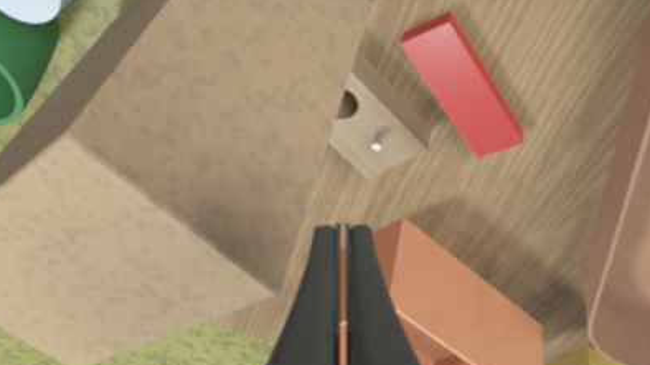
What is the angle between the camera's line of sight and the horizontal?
41°
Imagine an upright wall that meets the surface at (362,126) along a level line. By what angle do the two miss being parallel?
90°
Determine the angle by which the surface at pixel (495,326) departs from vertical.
0°
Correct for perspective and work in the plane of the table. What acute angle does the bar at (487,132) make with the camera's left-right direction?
54°
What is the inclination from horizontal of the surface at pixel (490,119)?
0°
